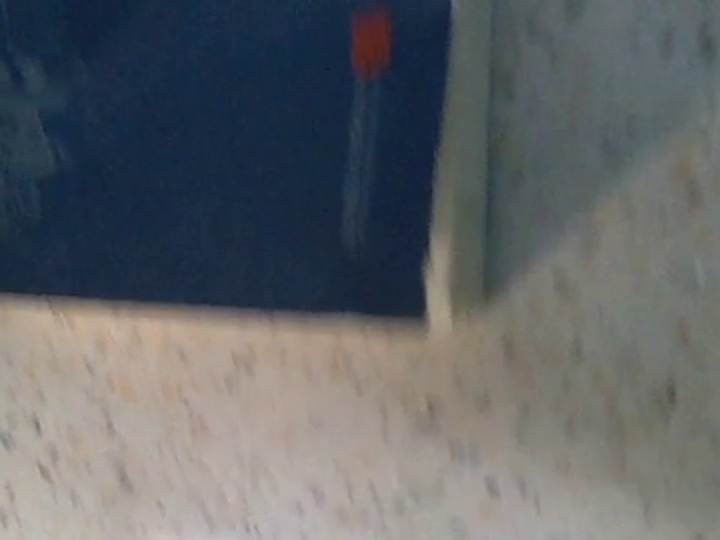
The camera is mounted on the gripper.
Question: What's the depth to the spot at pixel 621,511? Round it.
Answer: Estimated at 12 cm.

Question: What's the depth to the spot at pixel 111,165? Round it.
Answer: Estimated at 13 cm.

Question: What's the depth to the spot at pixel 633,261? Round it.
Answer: Estimated at 11 cm.

